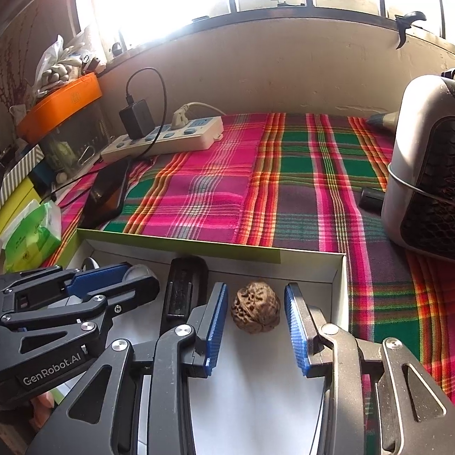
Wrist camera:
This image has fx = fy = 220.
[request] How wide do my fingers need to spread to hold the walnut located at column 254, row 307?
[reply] 0.027 metres.
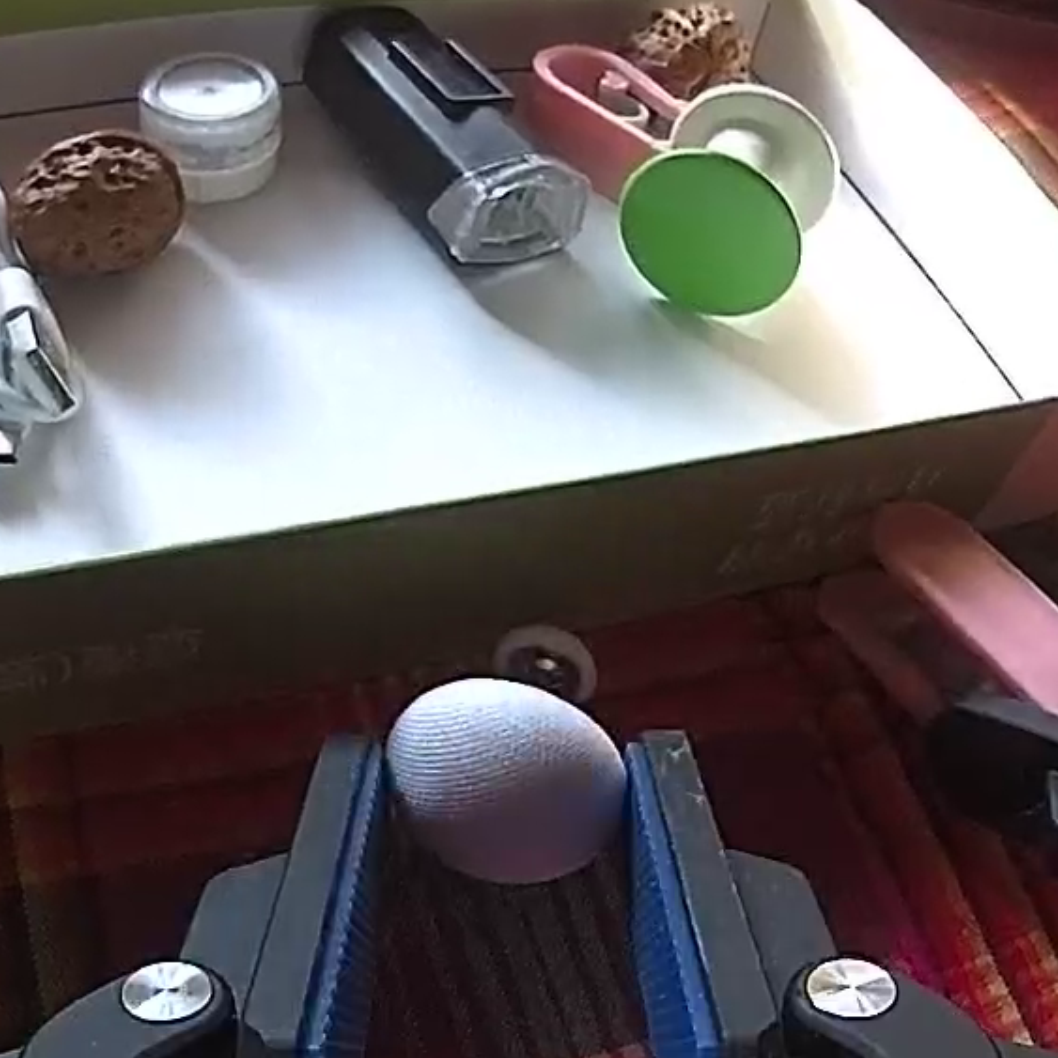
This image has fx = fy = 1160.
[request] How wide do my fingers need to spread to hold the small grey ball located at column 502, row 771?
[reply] 0.024 metres.
